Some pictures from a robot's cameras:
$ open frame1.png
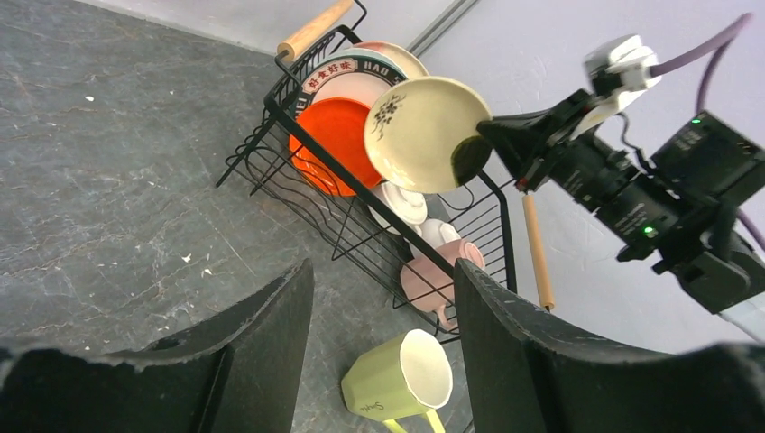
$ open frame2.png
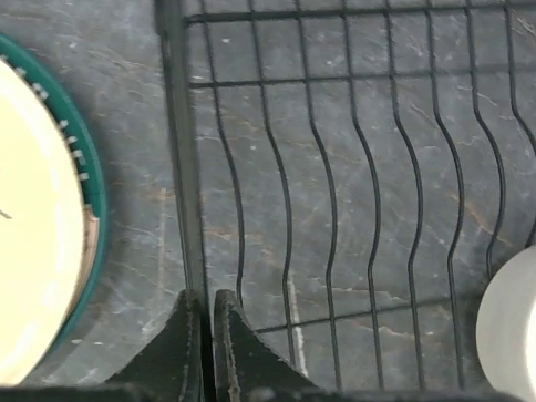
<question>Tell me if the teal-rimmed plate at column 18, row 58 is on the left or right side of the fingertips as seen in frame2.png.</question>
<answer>left</answer>
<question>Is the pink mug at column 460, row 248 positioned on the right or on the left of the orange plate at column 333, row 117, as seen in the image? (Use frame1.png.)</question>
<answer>right</answer>
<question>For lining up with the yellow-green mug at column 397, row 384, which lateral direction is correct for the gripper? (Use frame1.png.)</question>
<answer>right</answer>
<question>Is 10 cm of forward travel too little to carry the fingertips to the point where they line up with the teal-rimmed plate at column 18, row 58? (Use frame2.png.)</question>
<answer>yep</answer>
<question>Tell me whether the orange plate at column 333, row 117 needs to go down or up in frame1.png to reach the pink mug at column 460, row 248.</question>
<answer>down</answer>
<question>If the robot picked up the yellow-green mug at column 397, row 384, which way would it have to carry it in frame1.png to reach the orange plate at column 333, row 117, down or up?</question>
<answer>up</answer>
